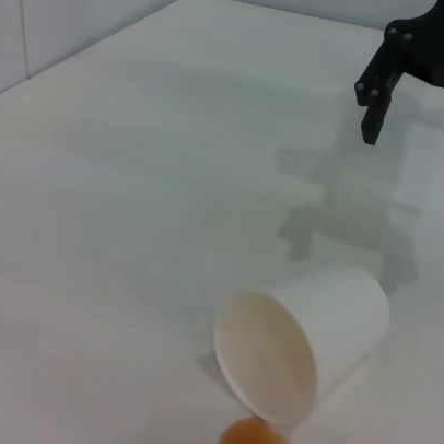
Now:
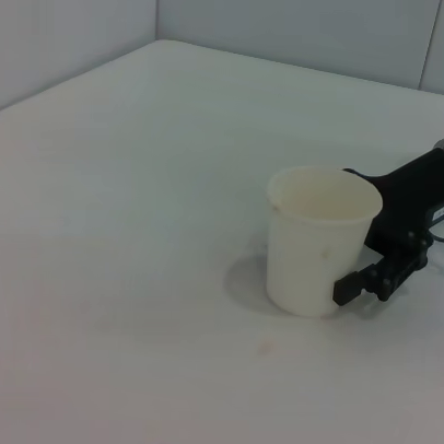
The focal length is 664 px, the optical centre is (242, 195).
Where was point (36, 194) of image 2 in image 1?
[86, 155]
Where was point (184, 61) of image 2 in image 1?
[216, 16]
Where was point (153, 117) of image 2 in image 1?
[190, 76]
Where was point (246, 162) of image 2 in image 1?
[284, 121]
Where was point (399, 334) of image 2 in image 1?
[439, 290]
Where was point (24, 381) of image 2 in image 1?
[93, 334]
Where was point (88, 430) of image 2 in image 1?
[155, 379]
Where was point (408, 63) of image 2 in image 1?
hidden
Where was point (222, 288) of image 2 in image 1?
[268, 246]
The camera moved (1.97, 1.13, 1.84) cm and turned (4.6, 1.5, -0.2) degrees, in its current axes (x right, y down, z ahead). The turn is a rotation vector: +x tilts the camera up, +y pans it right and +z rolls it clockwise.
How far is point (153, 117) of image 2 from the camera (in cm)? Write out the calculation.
Match in image 1: (190, 76)
Lens distortion: small
Corrected for the turn = (190, 76) rotated by (-4.6, -1.5, 0.2) degrees = (173, 130)
Shift in x = 173 - 153 = 20 px
Pixels from centre = 173 - 242 = -69 px
Depth = (focal length · move right - pixels from centre · move ahead) / shift = (664 · 1.97 - (-69) · 1.84) / 20 = (1308.08 - (-126.96)) / 20 = 1435.04 / 20 = 71.8 cm
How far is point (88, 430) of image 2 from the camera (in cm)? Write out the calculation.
Match in image 1: (155, 379)
Lens distortion: small
Corrected for the turn = (155, 379) rotated by (-4.6, -1.5, 0.2) degrees = (134, 438)
Shift in x = 134 - 88 = 46 px
Pixels from centre = 134 - 242 = -108 px
Depth = (focal length · move right - pixels from centre · move ahead) / shift = (664 · 1.97 - (-108) · 1.84) / 46 = (1308.08 - (-198.72)) / 46 = 1506.8 / 46 = 32.8 cm
